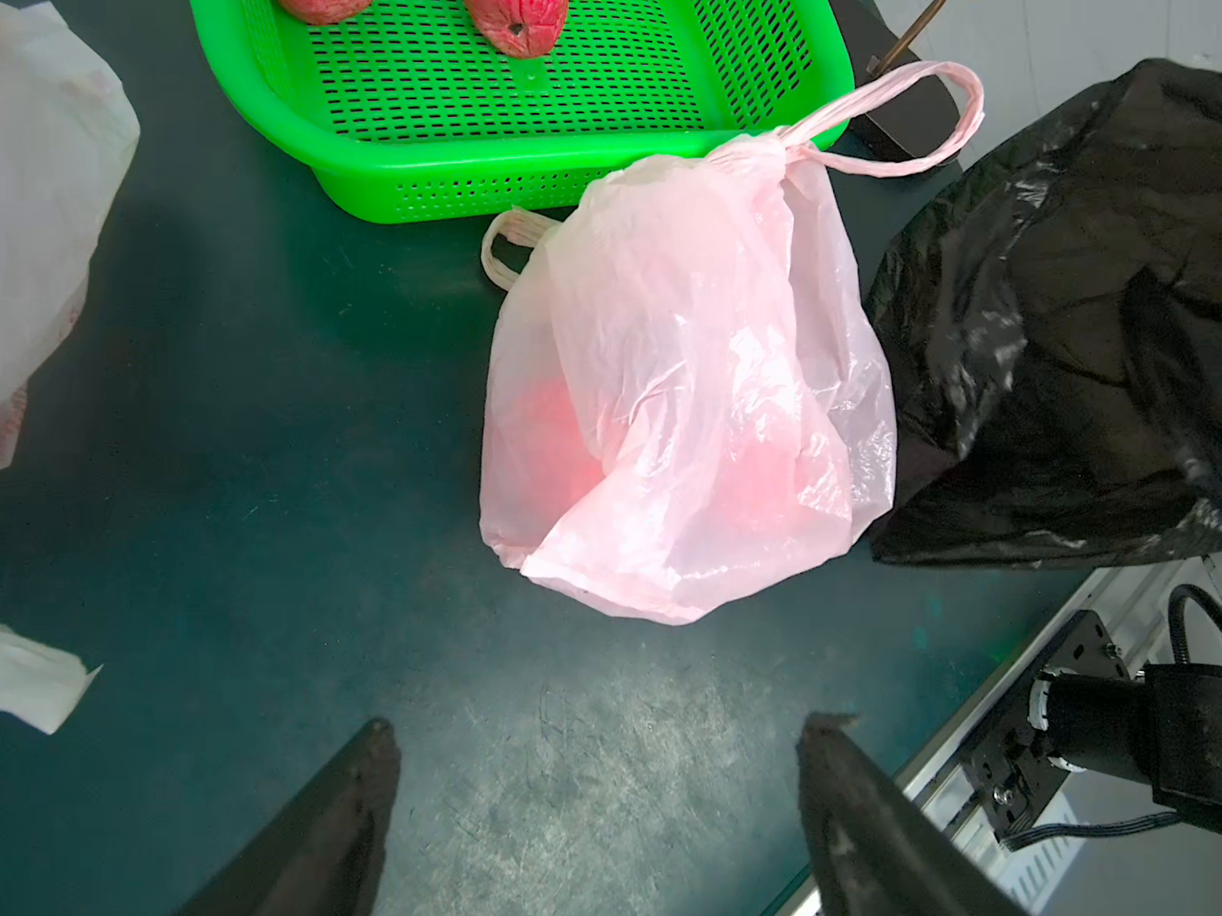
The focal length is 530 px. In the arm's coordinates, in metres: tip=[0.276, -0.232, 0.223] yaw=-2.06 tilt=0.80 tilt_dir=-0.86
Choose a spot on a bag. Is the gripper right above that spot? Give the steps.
Bag: at (689, 426)
Going straight down, the gripper lands at: (467, 660)
Gap right in the picture ≈ 0.069 m
Gap up in the picture ≈ 0.092 m
Picture right, in the arm's axes = (cos(yaw), sin(yaw)) = (cos(-2.06), sin(-2.06)) = (-0.470, -0.883)
Picture up, in the arm's axes = (-sin(yaw), cos(yaw)) = (0.883, -0.470)
Move = gap right · picture right + gap up · picture up = 0.069 · (-0.470, -0.883) + 0.092 · (0.883, -0.470) = (0.049, -0.104) m
New position = tip + move = (0.276, -0.232) + (0.049, -0.104) = (0.325, -0.336) m
Distance to move = √(0.049² + (-0.104)²) = 0.115 m
Lined up (within 0.02 m)? 0.115 ≥ 0.02, so no
